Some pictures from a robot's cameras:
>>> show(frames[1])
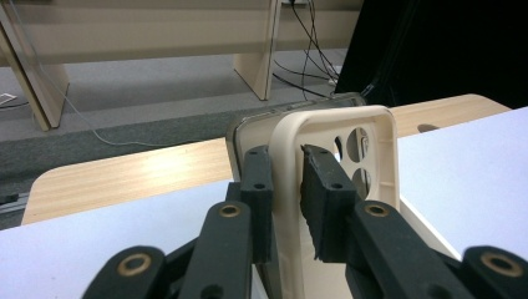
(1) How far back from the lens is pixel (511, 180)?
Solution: 1.1 feet
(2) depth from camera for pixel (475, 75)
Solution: 3.5 feet
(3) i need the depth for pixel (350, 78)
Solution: 4.9 feet
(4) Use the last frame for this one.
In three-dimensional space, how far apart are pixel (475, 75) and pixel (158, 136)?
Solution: 4.8 feet
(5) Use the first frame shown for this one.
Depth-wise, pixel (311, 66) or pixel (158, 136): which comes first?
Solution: pixel (158, 136)
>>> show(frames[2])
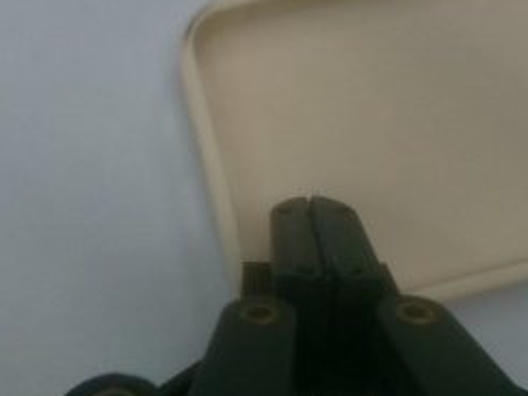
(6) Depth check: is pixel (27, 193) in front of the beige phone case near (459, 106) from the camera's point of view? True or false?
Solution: false
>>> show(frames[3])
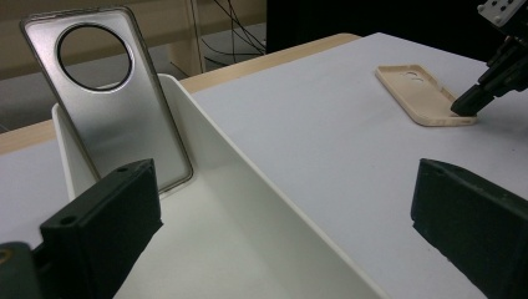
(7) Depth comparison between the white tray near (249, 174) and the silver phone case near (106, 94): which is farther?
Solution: the silver phone case
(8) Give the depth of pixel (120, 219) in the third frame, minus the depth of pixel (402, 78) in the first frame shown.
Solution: -4.3 feet
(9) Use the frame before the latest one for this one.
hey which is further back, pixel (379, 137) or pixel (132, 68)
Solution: pixel (132, 68)
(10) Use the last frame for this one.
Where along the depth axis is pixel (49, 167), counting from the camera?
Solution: 1.0 feet
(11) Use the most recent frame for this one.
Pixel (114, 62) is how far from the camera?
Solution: 7.4 feet
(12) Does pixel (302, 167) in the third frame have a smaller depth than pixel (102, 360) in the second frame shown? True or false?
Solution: false
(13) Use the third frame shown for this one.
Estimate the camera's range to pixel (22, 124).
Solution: 5.2 feet
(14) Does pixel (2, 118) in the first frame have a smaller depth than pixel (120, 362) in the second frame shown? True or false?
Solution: false
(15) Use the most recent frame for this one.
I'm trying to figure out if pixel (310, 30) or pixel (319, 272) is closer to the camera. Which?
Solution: pixel (319, 272)
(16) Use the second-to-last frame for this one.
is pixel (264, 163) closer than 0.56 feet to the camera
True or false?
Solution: true
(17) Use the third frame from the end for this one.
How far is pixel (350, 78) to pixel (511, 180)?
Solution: 4.1 feet
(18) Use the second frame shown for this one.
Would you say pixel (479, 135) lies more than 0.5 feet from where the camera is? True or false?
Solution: false
